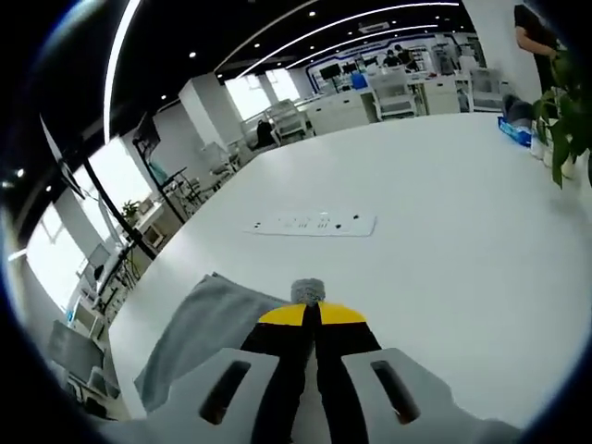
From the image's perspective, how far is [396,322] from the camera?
6.60 inches

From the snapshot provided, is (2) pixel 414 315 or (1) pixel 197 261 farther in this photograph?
(1) pixel 197 261

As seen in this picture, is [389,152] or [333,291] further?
[389,152]

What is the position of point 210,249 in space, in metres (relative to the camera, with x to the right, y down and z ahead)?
(-0.244, 0.087, 0.449)

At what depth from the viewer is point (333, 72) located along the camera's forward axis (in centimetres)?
448.9

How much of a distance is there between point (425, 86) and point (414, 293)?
2405 mm

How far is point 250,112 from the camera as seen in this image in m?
4.953

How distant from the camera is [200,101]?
3.248m

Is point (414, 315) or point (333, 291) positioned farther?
point (333, 291)

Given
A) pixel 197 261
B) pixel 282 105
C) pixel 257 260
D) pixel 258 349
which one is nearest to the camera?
pixel 258 349

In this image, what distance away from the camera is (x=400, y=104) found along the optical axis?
6.122ft

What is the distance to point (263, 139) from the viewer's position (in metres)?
2.564

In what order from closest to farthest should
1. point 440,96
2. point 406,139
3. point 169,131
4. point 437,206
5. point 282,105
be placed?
1. point 437,206
2. point 406,139
3. point 440,96
4. point 282,105
5. point 169,131

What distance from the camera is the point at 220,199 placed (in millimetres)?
736

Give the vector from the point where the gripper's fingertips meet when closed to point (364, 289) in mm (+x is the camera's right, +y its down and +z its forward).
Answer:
(59, 34, 90)

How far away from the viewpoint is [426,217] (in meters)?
0.256

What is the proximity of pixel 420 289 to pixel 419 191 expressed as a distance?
0.188 meters

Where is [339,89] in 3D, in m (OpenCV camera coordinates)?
(1.002, -3.807, 4.978)

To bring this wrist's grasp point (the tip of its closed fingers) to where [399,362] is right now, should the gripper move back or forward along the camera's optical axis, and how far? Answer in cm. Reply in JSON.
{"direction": "back", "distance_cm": 7.9}

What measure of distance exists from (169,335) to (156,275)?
0.312 m

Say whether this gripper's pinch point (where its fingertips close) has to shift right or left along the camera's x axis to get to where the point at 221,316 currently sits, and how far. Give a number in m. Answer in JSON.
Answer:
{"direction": "left", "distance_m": 0.149}

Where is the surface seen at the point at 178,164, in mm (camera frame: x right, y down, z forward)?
(-3111, -1230, 3870)

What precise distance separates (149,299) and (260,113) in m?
2.850

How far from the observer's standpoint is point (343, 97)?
219.0 cm

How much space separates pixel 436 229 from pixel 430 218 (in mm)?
24

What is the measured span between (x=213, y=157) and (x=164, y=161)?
1.756 meters

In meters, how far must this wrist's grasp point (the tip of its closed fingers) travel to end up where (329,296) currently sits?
0.114
